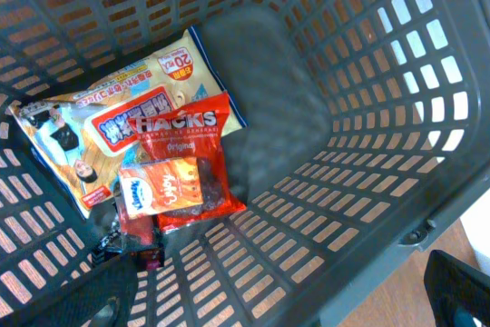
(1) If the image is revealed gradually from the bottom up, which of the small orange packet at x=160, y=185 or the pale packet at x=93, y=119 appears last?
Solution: the pale packet
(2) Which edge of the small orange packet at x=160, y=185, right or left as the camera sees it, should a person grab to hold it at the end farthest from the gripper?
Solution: left
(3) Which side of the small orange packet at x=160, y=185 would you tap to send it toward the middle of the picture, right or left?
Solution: left
